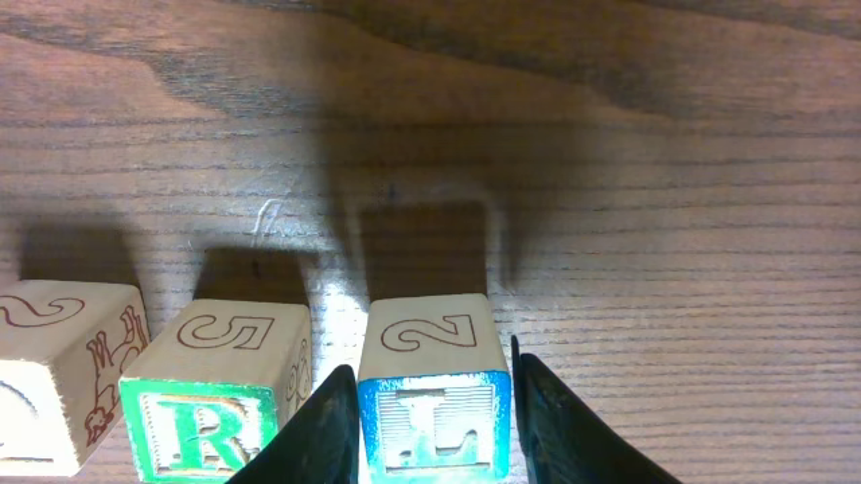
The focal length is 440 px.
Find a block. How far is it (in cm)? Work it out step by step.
Location: (435, 378)
Edge pixels: (358, 389), (510, 387)
Span in the image = sqrt((510 - 358)^2 + (389 - 387)^2) = 152 px
Actual span ≈ 2.9 cm
Distance from the camera = focal length * actual span / span in the image = 440 * 2.9 / 152 = 8.4 cm
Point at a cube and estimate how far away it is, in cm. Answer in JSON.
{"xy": [217, 385], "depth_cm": 8.2}
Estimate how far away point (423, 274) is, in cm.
10.8
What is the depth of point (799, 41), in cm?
9.0
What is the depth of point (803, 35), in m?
0.090
